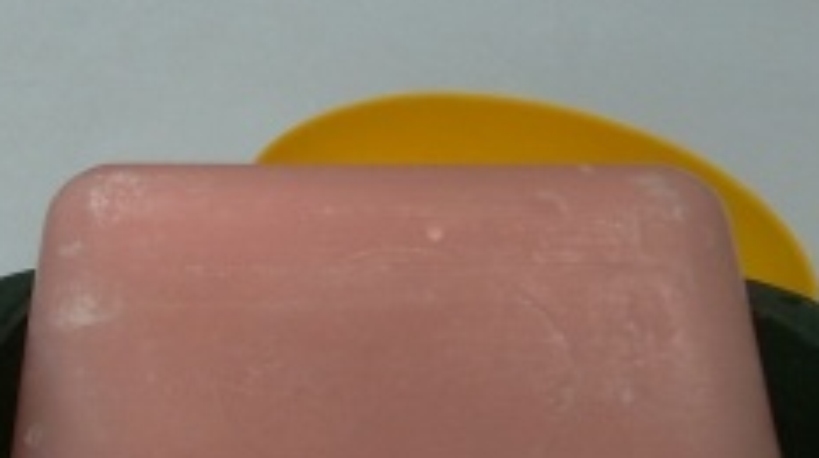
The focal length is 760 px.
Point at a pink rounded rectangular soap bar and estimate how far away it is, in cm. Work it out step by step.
Location: (397, 445)
Opposite edges: (19, 419), (768, 419)
Span in the image = 768 - 19 = 749 px
True span ≈ 7.4 cm
Distance from the camera = focal length * true span / span in the image = 760 * 7.4 / 749 = 7.5 cm
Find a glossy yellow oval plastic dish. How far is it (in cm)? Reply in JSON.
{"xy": [411, 127], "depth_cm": 19.4}
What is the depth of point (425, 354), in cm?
7.5
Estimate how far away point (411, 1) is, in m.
0.29
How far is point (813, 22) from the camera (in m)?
0.26
